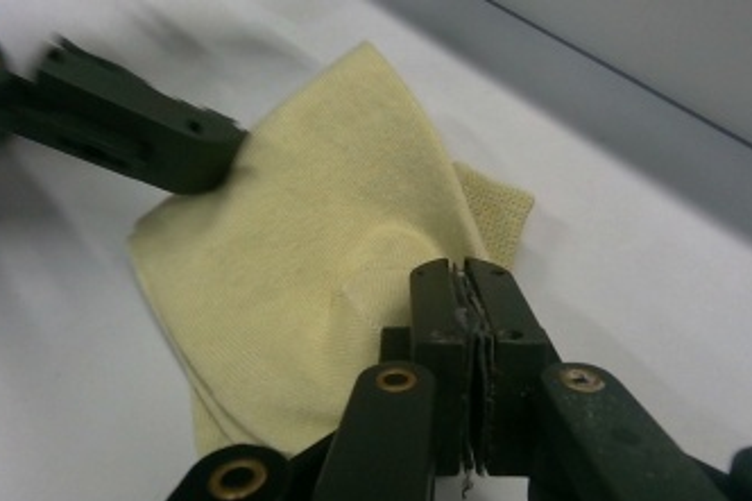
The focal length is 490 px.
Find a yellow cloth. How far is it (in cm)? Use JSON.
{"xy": [275, 259], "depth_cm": 11.7}
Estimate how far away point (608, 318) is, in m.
0.12
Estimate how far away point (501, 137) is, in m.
0.16
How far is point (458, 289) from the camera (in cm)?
8.8
